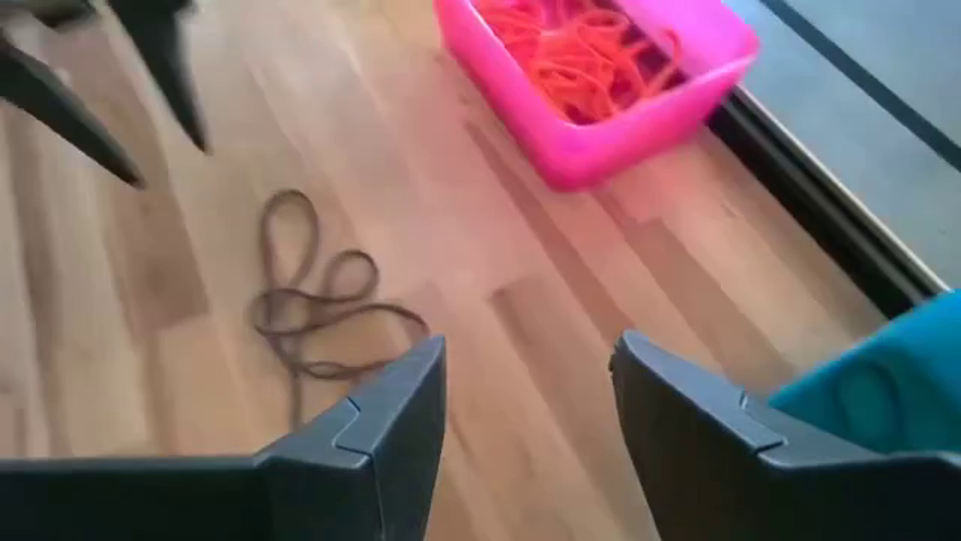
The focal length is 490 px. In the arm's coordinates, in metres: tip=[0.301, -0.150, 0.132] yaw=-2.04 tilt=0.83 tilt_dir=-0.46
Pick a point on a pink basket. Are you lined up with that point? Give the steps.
Pink basket: pixel (575, 152)
Where the gripper would land if lowered vertically: (514, 442)
Gap right in the image: about 0.031 m
Gap up in the image: about 0.133 m
Image right, in the arm's axes = (cos(yaw), sin(yaw)) = (cos(-2.04), sin(-2.04)) = (-0.452, -0.892)
Image up, in the arm's axes = (-sin(yaw), cos(yaw)) = (0.892, -0.452)
Move = gap right * image right + gap up * image up = 0.031 * (-0.452, -0.892) + 0.133 * (0.892, -0.452) = (0.105, -0.088) m
New position = tip + move = (0.301, -0.150) + (0.105, -0.088) = (0.406, -0.238) m
Distance to move = sqrt(0.105^2 + (-0.088)^2) = 0.137 m
Lined up (within 0.02 m)? 0.137 >= 0.02, so no
